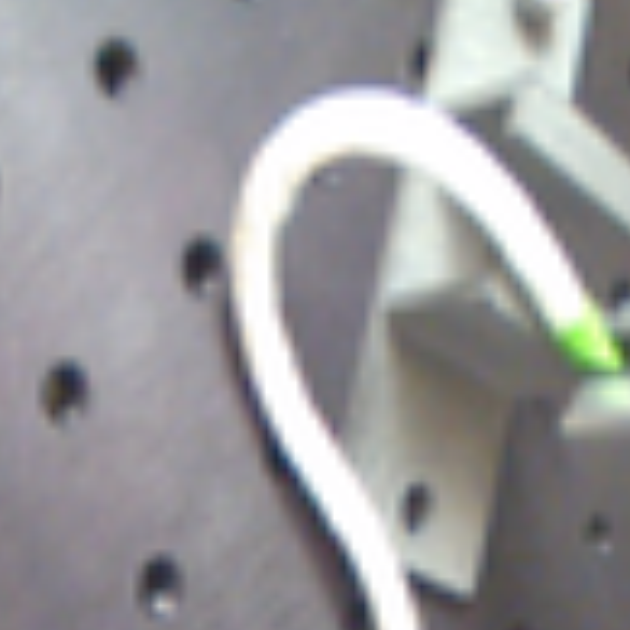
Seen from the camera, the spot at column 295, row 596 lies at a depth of 15.1 cm.
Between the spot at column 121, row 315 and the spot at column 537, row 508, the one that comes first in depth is the spot at column 121, row 315.
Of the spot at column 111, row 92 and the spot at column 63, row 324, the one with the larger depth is the spot at column 111, row 92.
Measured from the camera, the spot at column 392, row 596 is 15.1 cm away.
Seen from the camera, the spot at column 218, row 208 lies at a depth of 14.6 cm.
